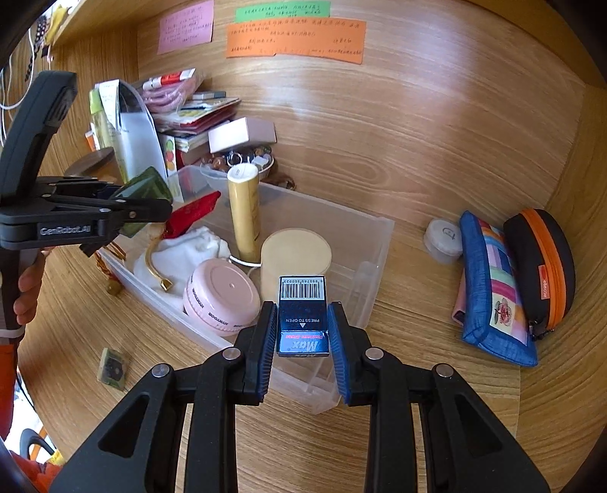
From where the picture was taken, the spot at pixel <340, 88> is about 24.9 centimeters away.
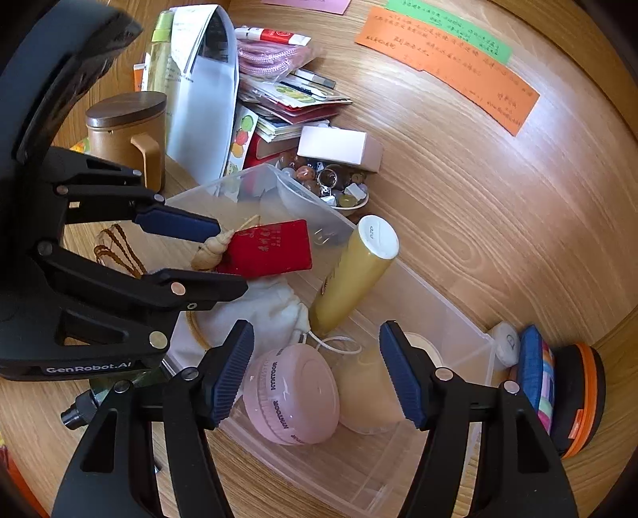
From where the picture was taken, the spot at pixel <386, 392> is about 11.7 centimeters away.
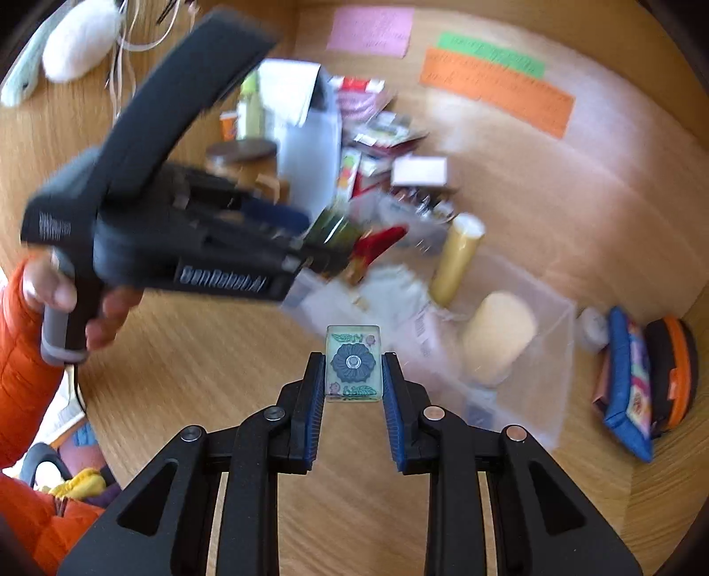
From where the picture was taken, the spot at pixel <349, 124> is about 29.5 centimeters away.
